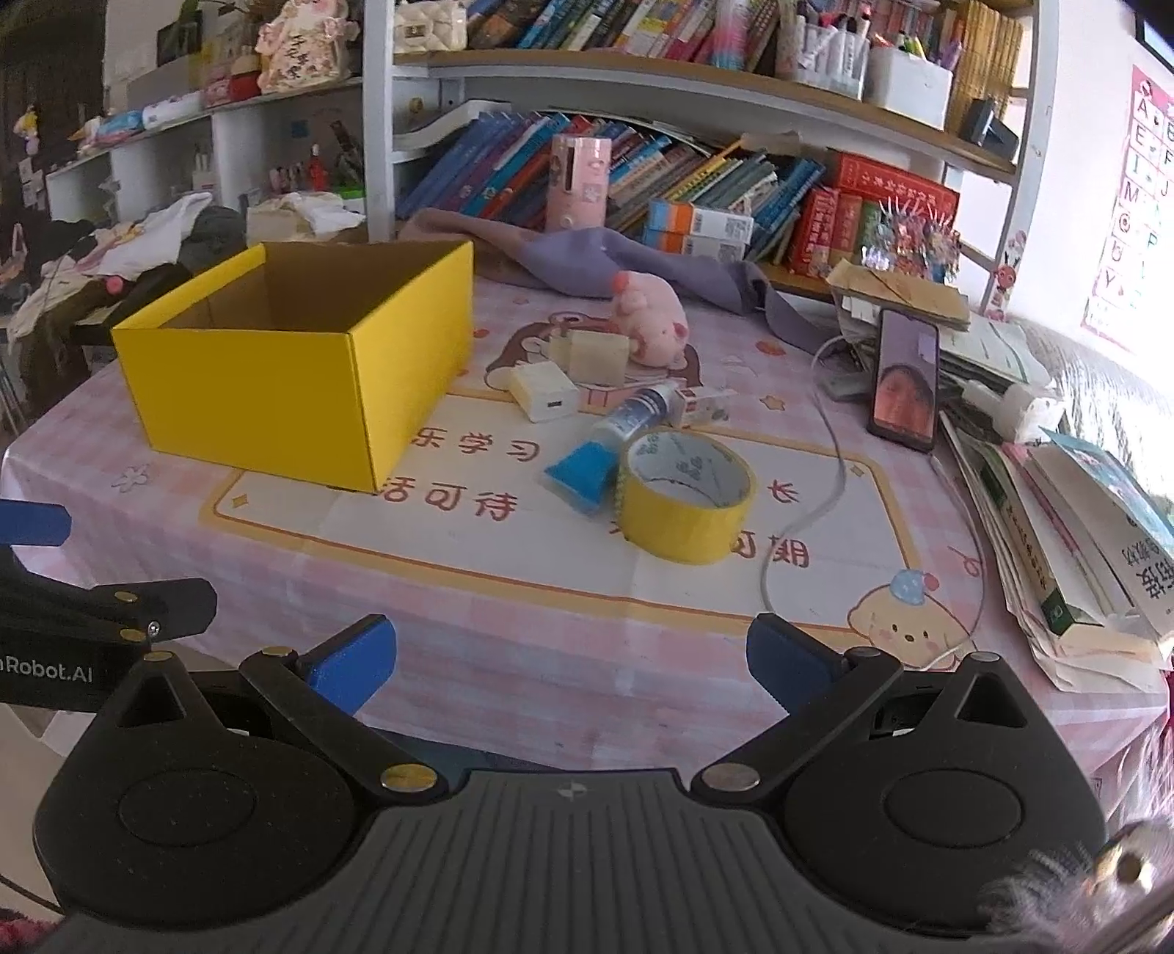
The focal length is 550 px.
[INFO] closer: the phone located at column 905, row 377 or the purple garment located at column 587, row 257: The phone.
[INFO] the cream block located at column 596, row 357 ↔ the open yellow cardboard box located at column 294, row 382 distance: 261 mm.
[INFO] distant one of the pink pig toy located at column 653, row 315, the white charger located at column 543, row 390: The pink pig toy.
